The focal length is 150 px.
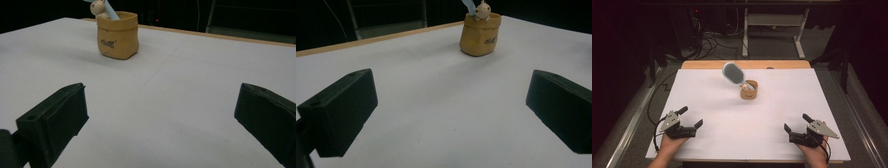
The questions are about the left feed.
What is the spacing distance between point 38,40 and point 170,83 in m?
0.383

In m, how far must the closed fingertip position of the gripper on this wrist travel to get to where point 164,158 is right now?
0.070

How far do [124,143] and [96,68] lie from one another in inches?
6.55

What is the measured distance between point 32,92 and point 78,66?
86mm

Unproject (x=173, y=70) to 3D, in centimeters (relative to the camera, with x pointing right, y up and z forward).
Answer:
(4.6, 2.4, 27.0)

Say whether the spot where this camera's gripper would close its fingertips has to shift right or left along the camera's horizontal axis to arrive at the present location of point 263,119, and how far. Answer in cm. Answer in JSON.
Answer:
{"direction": "right", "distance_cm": 4.8}

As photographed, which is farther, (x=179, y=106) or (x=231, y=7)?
(x=231, y=7)

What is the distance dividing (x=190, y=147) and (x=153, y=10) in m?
2.031

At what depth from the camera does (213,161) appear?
139mm

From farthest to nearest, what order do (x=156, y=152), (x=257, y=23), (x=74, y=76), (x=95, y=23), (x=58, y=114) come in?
(x=257, y=23) > (x=95, y=23) > (x=74, y=76) > (x=156, y=152) > (x=58, y=114)

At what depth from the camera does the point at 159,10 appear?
179.0cm

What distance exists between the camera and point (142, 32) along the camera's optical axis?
45.1cm

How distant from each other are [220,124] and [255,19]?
5.312 ft

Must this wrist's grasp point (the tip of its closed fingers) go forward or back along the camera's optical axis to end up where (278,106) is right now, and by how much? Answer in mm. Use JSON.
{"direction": "back", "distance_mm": 46}

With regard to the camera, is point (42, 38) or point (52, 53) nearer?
point (52, 53)

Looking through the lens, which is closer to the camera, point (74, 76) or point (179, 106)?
point (179, 106)

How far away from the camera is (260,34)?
1403 mm

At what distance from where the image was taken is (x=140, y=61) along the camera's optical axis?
0.985ft

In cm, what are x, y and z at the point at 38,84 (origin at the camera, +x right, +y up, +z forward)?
(-17.4, -0.1, 24.0)

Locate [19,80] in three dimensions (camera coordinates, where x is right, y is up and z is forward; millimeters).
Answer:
(-211, 5, 249)

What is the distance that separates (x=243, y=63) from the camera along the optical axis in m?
0.286

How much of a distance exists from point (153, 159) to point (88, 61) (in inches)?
9.11

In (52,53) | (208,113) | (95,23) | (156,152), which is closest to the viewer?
(156,152)

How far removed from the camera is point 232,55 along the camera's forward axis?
0.316 meters

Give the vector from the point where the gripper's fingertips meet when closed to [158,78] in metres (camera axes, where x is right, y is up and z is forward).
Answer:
(0.008, 0.016, 0.138)

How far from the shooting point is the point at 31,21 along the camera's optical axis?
1050 millimetres

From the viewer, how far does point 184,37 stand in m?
0.411
